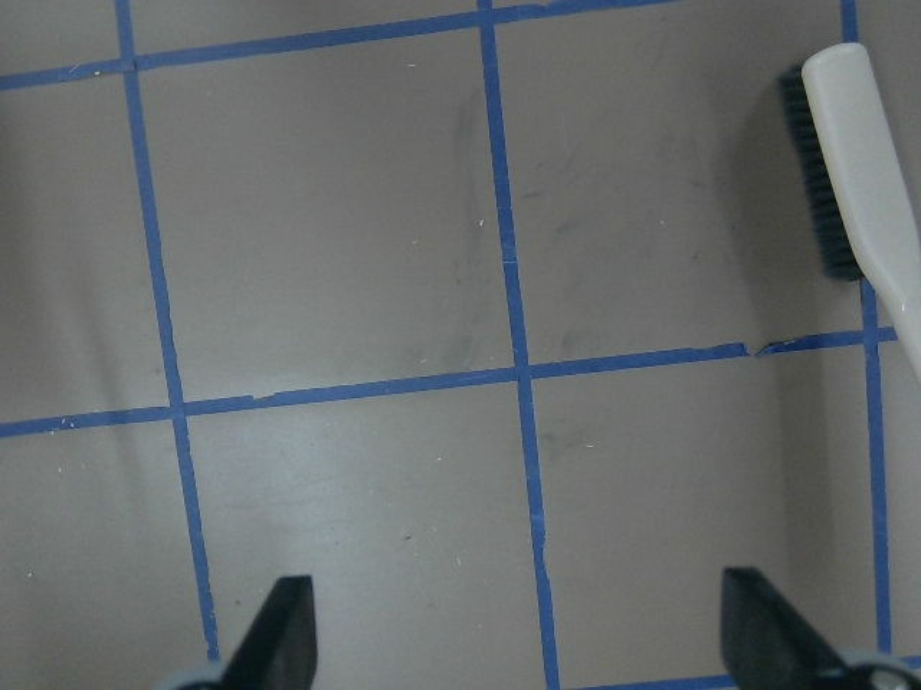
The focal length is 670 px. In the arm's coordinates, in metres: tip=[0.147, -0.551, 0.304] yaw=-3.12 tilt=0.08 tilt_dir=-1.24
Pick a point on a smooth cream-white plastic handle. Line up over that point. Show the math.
Smooth cream-white plastic handle: at (861, 161)
Spot straight below the gripper: (495, 417)
Error right in the image ≈ 0.221 m
Error up in the image ≈ 0.156 m
Image right, in the arm's axes = (cos(yaw), sin(yaw)) = (cos(-3.12), sin(-3.12)) = (-1.000, -0.022)
Image up, in the arm's axes = (-sin(yaw), cos(yaw)) = (0.022, -1.000)
Move = error right × image right + error up × image up = 0.221 × (-1.000, -0.022) + 0.156 × (0.022, -1.000) = (-0.218, -0.161) m
Goal = tip + move = (0.147, -0.551) + (-0.218, -0.161) = (-0.071, -0.712) m
Length of the move = √((-0.218)² + (-0.161)²) = 0.271 m
Lined up before moving (within 0.02 m)? 0.271 ≥ 0.02, so no
